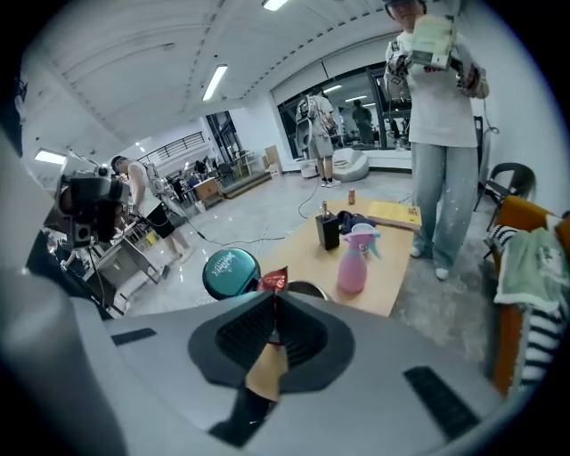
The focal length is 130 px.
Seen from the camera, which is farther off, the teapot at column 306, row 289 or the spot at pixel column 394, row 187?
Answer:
spot at pixel column 394, row 187
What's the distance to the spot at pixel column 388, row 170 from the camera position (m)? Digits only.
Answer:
2.086
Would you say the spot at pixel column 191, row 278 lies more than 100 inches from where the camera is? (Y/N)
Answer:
N
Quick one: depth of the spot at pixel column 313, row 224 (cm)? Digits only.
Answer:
67.2
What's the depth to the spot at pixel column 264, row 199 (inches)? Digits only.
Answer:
105.1
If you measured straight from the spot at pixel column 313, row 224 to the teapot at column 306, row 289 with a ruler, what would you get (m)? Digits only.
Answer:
0.504
